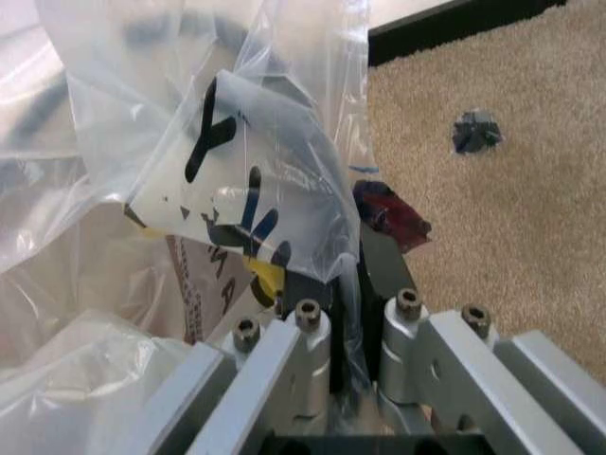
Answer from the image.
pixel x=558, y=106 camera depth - 393 millimetres
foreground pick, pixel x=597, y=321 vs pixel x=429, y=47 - Pixel x=597, y=321
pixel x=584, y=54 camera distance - 409 millimetres
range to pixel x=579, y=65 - 404 millimetres
